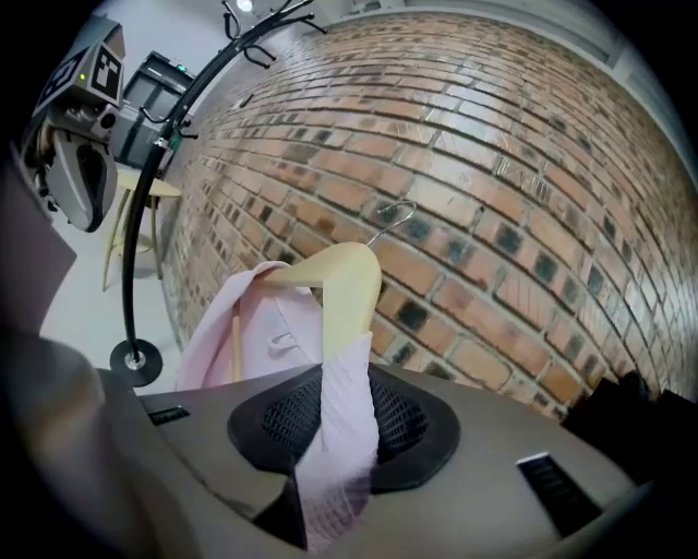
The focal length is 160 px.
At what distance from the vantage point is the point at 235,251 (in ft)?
1.414

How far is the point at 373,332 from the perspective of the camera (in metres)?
0.262

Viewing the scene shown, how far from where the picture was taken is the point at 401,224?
0.831ft

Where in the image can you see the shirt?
[262,326]

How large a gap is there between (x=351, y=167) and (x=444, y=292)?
11.20 inches

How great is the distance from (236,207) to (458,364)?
681mm

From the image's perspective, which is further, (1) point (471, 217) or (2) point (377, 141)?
(2) point (377, 141)

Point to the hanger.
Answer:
(343, 285)

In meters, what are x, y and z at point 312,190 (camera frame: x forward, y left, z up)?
(0.328, 0.078, 0.186)

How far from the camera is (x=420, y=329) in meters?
0.234

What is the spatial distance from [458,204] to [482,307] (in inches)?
6.30

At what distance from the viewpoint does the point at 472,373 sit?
19.6 centimetres

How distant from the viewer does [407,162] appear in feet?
0.827

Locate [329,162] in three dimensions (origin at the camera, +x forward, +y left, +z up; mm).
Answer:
(316, 40, 250)

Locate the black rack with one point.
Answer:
(136, 207)

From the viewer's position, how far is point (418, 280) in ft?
0.786

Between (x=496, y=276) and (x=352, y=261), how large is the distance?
0.735 feet

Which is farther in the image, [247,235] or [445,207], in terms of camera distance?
[247,235]

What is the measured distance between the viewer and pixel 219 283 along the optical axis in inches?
18.27

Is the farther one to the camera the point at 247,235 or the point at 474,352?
the point at 247,235
